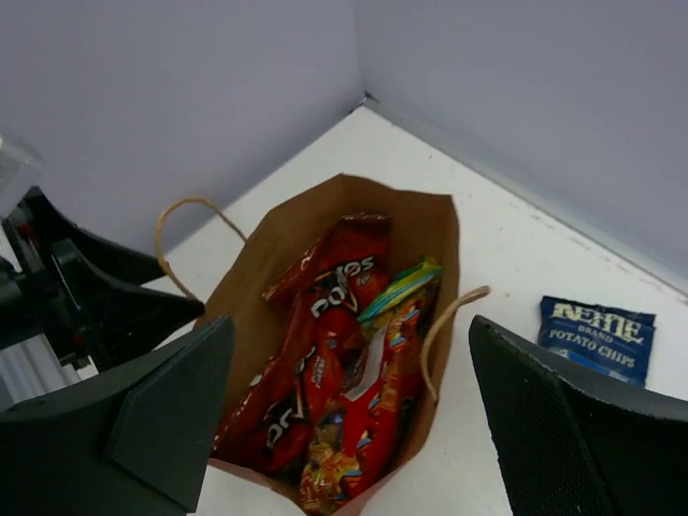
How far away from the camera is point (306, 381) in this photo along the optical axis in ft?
1.566

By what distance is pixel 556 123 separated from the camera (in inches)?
23.29

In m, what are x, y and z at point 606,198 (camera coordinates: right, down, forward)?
(0.372, -0.097, 0.613)

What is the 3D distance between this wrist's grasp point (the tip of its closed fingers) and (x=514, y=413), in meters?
0.064

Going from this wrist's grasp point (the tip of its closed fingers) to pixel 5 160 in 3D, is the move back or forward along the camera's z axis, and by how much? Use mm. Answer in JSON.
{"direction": "forward", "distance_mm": 61}

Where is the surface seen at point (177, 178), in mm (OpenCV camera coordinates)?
(-299, -147, 721)

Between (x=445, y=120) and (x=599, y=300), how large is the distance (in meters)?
0.397

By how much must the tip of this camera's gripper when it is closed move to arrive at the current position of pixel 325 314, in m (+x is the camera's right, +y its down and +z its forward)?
(-0.031, 0.040, 0.349)

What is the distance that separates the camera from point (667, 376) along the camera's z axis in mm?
537

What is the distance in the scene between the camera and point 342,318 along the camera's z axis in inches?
20.12

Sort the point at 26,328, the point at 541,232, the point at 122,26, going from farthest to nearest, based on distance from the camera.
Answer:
1. the point at 541,232
2. the point at 122,26
3. the point at 26,328

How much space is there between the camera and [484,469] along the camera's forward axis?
0.511m

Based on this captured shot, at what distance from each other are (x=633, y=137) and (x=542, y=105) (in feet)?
0.414

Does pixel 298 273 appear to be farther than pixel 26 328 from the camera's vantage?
Yes

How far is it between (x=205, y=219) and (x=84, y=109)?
0.986ft

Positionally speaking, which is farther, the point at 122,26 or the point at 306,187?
the point at 306,187

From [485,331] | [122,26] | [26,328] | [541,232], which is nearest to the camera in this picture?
[485,331]

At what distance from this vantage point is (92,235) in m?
0.326

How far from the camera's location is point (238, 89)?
0.692 m

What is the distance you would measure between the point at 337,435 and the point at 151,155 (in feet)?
1.708

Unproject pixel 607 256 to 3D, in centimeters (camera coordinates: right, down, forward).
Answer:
(38.5, -1.3, 63.2)

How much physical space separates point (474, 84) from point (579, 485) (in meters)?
0.680

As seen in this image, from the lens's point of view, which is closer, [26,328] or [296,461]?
[26,328]

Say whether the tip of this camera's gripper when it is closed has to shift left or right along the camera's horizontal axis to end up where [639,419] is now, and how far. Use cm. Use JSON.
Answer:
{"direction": "right", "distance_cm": 4.2}

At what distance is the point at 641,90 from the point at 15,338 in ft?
2.081

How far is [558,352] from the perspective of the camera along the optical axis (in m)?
0.534

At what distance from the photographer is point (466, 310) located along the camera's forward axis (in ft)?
2.028
